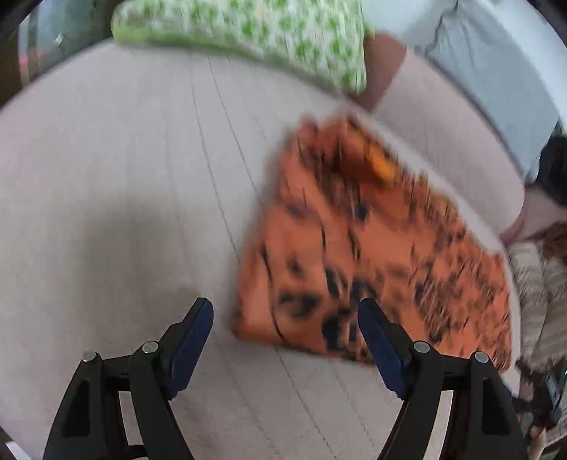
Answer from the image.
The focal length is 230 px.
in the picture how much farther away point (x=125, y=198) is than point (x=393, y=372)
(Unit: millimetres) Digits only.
61
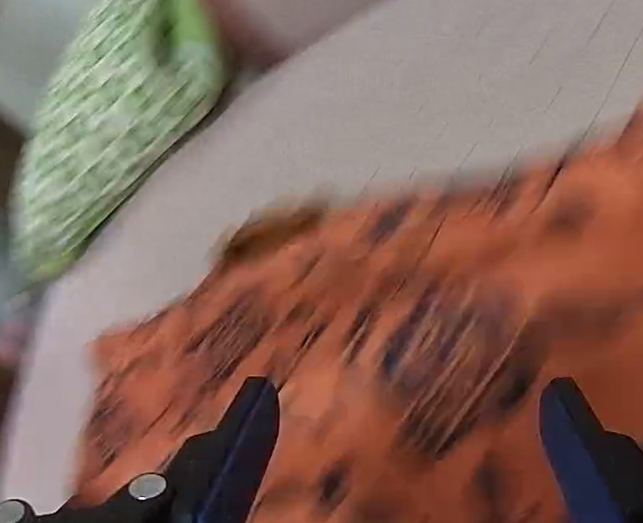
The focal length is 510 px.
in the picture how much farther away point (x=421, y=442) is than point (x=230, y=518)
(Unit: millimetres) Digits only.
89
